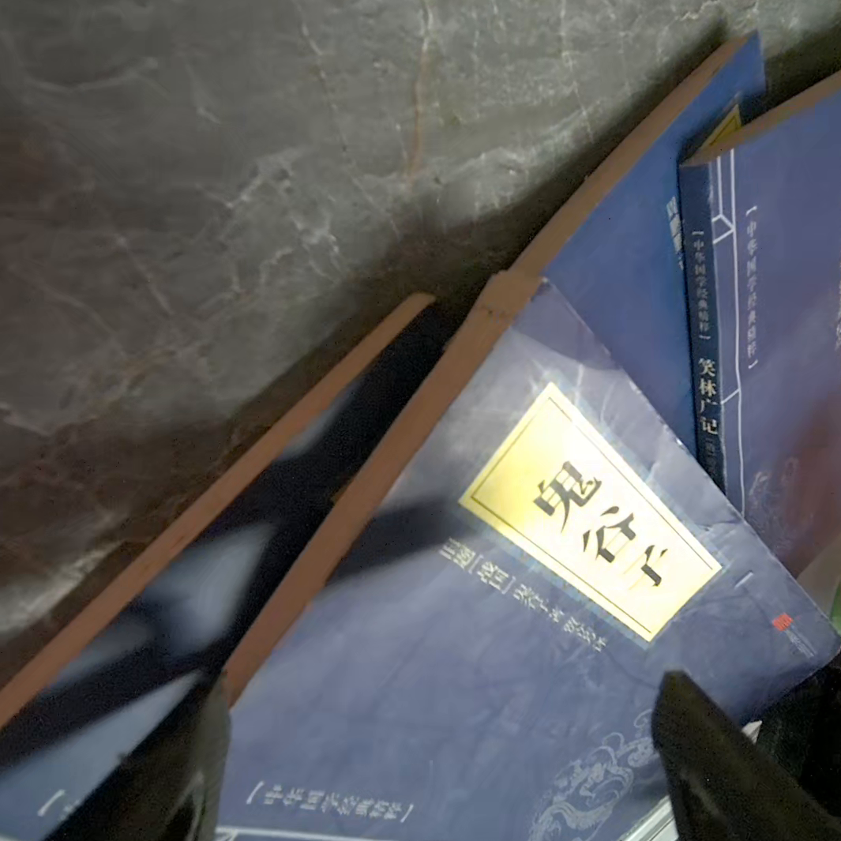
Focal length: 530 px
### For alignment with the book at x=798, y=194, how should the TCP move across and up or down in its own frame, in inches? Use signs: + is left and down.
[-4.3, -2.6]

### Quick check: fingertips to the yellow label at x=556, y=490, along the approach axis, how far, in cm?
3.6

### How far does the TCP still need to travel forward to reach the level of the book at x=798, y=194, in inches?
4.3

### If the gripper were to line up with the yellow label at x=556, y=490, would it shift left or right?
right

